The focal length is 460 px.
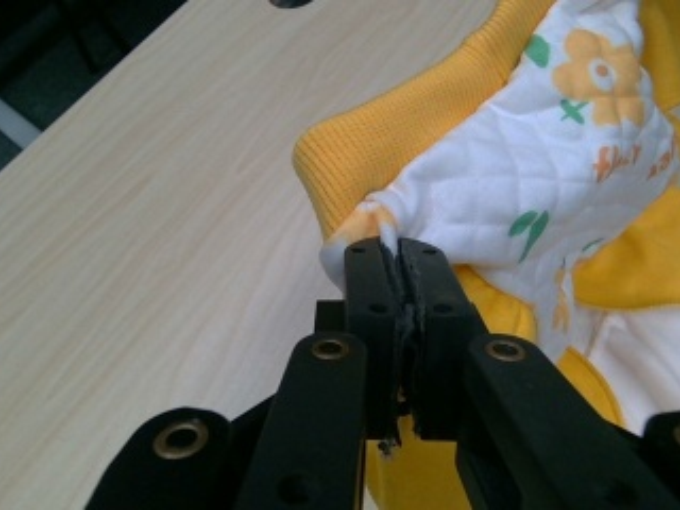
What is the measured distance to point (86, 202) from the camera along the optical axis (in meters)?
0.330

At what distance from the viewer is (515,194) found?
101mm

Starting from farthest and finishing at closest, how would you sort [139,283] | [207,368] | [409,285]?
[139,283], [207,368], [409,285]

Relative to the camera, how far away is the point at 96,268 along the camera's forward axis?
30.3cm

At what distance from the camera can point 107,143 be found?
353 mm

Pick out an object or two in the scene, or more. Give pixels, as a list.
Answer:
- orange ribbed band [379, 137]

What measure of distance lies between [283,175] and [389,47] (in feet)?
0.438

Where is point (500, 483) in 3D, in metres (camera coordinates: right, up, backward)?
(0.023, -0.032, -0.065)

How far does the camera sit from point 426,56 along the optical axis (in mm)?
338

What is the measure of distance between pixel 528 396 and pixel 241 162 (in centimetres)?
29.1

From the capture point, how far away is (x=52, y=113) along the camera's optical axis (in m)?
1.354

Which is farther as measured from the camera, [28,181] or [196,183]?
[28,181]

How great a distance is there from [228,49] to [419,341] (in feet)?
1.197

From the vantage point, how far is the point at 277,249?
28.7cm

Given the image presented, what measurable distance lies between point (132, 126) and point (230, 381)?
22.1cm

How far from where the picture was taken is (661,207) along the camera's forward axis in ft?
0.805

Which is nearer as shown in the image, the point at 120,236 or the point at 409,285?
the point at 409,285

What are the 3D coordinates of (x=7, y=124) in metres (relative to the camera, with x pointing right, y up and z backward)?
(-0.963, 0.379, -1.348)
